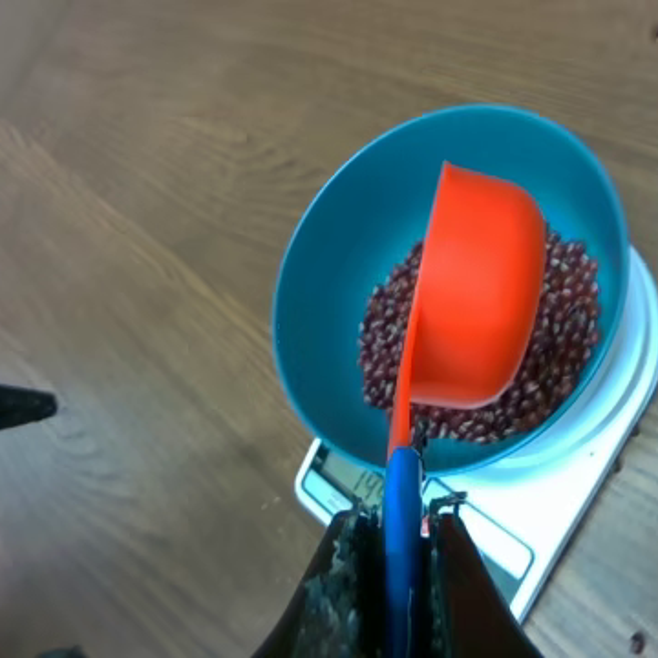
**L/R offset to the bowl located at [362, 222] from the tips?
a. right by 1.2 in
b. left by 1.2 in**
b. left by 1.2 in

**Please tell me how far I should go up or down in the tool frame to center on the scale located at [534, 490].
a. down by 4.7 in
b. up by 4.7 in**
a. down by 4.7 in

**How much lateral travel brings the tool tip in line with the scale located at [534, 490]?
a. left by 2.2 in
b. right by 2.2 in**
b. right by 2.2 in

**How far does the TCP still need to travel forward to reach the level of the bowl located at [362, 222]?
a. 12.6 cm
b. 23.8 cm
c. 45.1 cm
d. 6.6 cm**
b. 23.8 cm

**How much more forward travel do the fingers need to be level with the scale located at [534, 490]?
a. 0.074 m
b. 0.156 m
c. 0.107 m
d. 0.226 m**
b. 0.156 m

